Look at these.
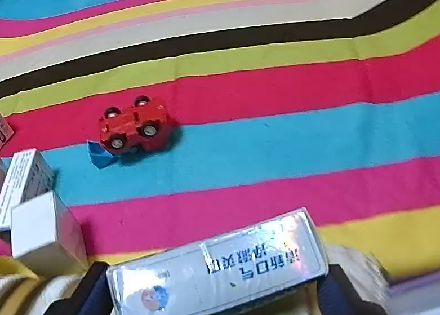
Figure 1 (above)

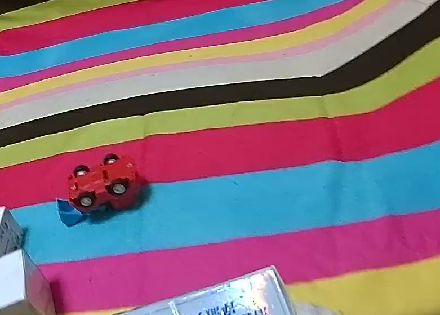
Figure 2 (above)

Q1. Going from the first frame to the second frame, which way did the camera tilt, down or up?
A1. up

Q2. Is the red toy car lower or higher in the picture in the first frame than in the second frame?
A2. higher

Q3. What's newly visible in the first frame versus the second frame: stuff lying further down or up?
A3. down

